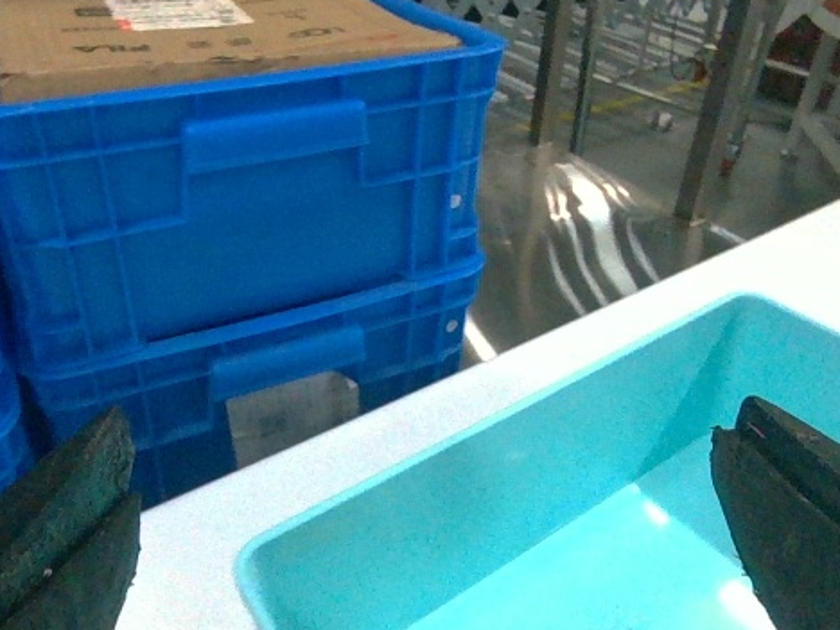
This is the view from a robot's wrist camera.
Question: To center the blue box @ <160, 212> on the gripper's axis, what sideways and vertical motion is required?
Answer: left by 0.122 m, then down by 0.115 m

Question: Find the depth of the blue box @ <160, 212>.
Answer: about 0.400 m

